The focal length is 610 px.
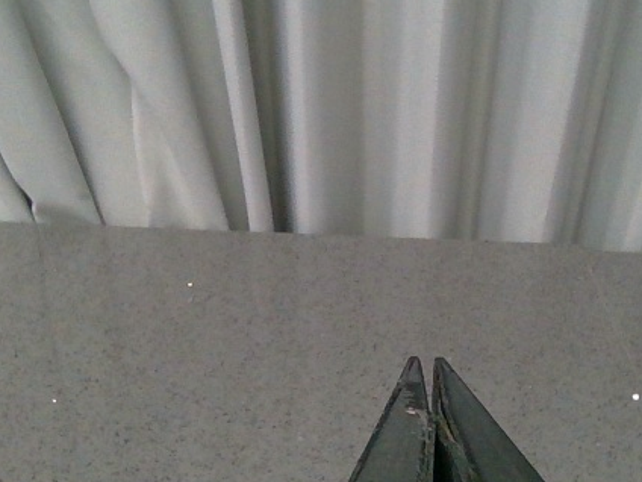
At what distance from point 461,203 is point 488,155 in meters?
0.07

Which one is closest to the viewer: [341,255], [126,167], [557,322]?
[557,322]

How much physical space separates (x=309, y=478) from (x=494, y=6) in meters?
0.47

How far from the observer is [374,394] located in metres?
0.48

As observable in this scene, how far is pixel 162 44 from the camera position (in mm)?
603

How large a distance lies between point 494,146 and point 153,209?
1.321 feet

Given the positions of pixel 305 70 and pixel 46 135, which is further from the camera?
pixel 46 135

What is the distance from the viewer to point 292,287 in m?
0.62

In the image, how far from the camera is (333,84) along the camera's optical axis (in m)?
0.64

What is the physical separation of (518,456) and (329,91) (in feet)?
1.95

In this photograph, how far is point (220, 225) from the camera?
0.73m

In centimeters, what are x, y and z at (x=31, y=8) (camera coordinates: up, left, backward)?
(23.4, 29.1, -62.2)

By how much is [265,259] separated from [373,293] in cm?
13.1

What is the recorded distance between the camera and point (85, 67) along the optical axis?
65.6 cm

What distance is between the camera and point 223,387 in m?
0.50

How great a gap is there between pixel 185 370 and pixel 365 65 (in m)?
0.36

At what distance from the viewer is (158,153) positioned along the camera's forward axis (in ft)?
2.25

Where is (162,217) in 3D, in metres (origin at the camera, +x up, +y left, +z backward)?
(0.028, 0.187, -0.732)

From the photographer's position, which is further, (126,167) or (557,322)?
(126,167)

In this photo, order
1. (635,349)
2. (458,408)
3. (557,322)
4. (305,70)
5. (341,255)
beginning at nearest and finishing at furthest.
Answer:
1. (458,408)
2. (635,349)
3. (557,322)
4. (305,70)
5. (341,255)

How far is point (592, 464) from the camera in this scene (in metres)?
0.41

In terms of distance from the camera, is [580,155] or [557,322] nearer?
[557,322]

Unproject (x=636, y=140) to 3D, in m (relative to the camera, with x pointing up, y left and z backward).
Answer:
(0.107, -0.335, -0.616)
